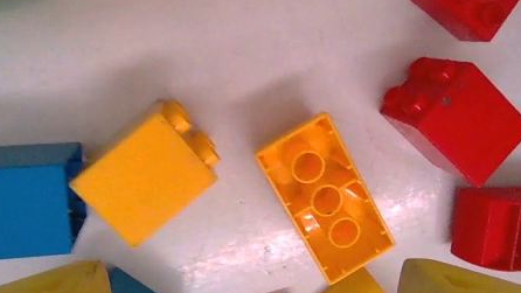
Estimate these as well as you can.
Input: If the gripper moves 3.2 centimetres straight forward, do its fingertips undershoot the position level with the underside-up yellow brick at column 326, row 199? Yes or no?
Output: Yes.
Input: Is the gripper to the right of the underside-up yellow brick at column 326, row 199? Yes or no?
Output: No.
